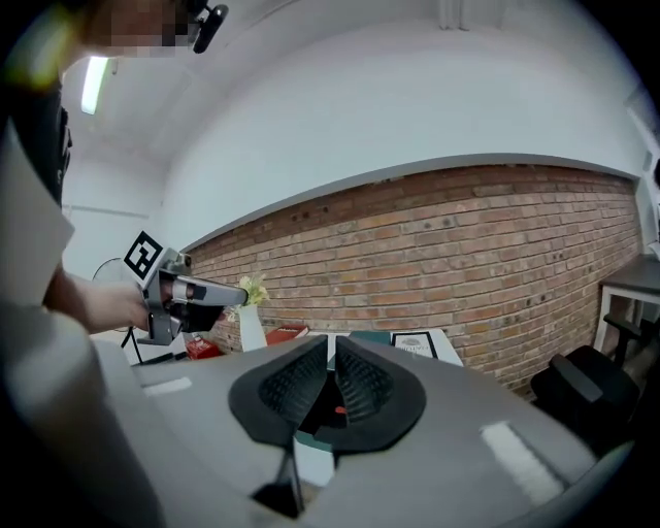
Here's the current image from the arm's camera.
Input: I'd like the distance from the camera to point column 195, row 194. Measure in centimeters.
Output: 108.0 centimeters
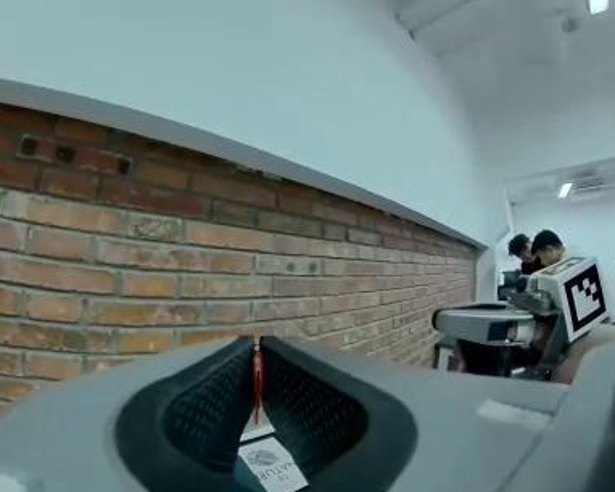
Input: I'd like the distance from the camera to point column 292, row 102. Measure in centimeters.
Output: 51.4 centimeters
